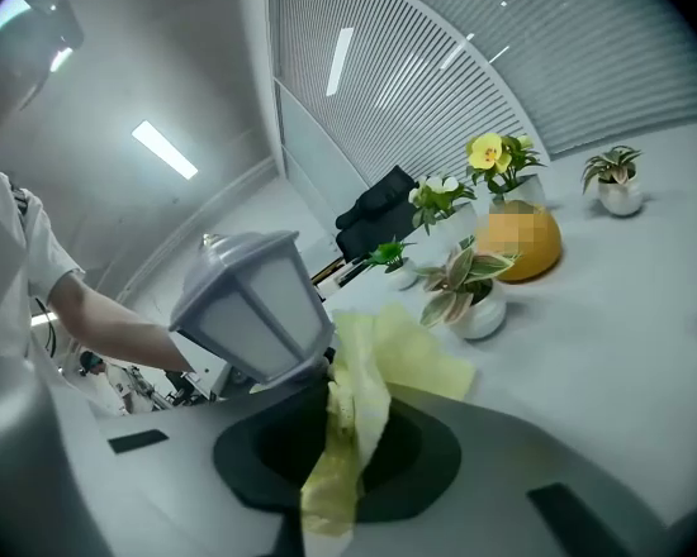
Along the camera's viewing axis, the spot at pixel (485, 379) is 12.3 cm out.
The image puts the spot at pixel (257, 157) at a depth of 291.3 cm.
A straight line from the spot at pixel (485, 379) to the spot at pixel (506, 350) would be 3.2 cm long.
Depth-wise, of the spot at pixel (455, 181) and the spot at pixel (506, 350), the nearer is the spot at pixel (506, 350).
